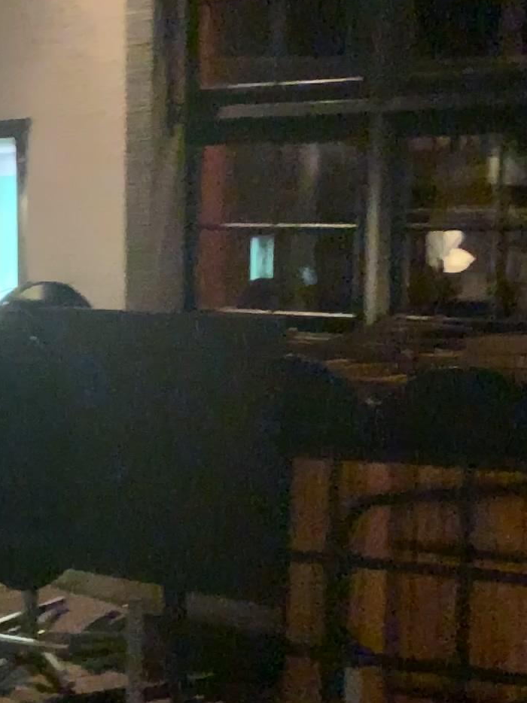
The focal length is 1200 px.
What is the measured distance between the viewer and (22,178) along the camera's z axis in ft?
15.1

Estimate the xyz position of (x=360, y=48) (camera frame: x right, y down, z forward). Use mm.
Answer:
(332, -1036, 4143)

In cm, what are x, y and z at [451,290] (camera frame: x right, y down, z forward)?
(63, -20, 411)

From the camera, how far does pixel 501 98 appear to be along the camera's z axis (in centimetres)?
394

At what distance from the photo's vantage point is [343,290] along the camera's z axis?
4.26 meters

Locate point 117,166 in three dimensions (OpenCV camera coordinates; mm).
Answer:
(-520, -661, 4295)

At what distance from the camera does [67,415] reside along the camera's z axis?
11.6 ft

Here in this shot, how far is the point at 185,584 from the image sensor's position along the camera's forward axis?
135 inches

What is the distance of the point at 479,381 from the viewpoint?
310 cm

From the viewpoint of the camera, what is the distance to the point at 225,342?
3.25 meters

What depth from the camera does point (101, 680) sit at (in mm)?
3582

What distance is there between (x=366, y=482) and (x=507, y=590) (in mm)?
421

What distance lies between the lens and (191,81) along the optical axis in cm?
441
